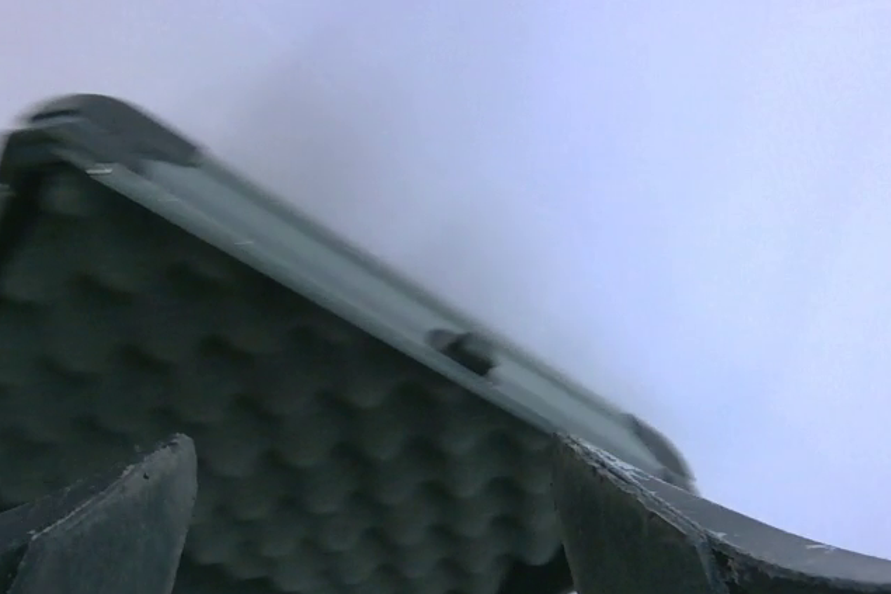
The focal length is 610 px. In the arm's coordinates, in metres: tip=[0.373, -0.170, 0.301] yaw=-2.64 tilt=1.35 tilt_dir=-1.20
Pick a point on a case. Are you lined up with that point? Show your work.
Case: at (169, 312)
Going straight down, the gripper lands at: (121, 584)
Offset right in the picture ≈ -0.038 m (measured parallel to the ground, though from here the point appears right of the landing spot)
Offset up in the picture ≈ 0.072 m
Picture right, in the arm's axes = (cos(yaw), sin(yaw)) = (cos(-2.64), sin(-2.64)) = (-0.877, -0.481)
Picture up, in the arm's axes = (-sin(yaw), cos(yaw)) = (0.481, -0.877)
Move = offset right × picture right + offset up × picture up = -0.038 × (-0.877, -0.481) + 0.072 × (0.481, -0.877) = (0.068, -0.045) m
Goal = tip + move = (0.373, -0.170) + (0.068, -0.045) = (0.441, -0.215) m
Length of the move = √(0.068² + (-0.045)²) = 0.082 m
Lined up (within 0.02 m)? 0.082 ≥ 0.02, so no
